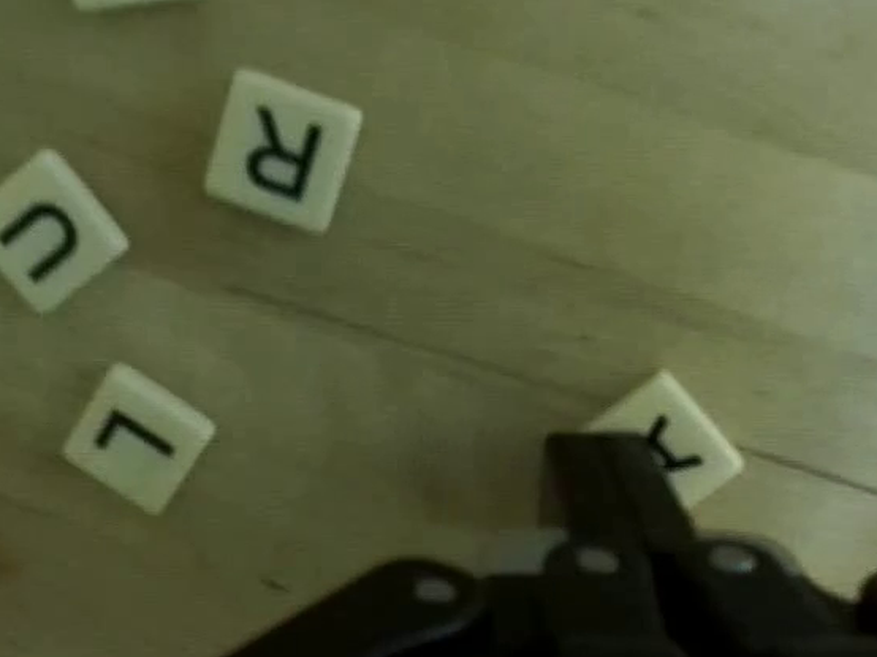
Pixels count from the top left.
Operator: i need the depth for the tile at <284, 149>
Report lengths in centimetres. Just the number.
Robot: 16.2
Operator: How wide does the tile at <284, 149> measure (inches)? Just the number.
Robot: 0.7
